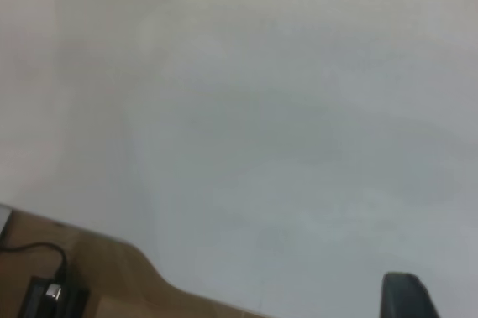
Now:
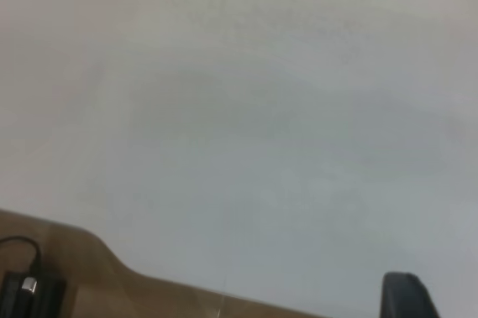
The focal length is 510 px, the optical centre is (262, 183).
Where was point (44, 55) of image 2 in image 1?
[98, 73]
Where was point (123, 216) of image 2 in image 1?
[165, 232]
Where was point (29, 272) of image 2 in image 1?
[54, 279]
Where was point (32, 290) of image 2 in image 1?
[56, 297]
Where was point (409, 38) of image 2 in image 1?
[452, 72]
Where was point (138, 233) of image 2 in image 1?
[178, 249]
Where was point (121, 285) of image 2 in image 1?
[142, 297]
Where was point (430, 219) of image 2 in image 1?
[468, 253]
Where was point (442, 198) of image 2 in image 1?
out of view
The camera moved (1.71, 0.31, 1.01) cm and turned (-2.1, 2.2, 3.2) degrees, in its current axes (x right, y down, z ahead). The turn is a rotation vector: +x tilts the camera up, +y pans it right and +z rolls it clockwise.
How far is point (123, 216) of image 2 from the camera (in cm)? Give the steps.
Match in image 1: (165, 232)
Lens distortion: small
Corrected for the turn = (165, 232) rotated by (2.1, -2.2, -3.2) degrees = (147, 219)
Shift in x = 147 - 123 = 24 px
Pixels from centre = 147 - 262 = -115 px
Depth = (focal length * move right - pixels from centre * move ahead) / shift = (510 * 1.71 - (-115) * 1.01) / 24 = (872.1 - (-116.15)) / 24 = 988.25 / 24 = 41.2 cm
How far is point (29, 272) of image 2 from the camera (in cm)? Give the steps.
Match in image 1: (54, 279)
Lens distortion: small
Corrected for the turn = (54, 279) rotated by (2.1, -2.2, -3.2) degrees = (38, 273)
Shift in x = 38 - 29 = 9 px, too small to triangulate
Depth: about 133.5 cm
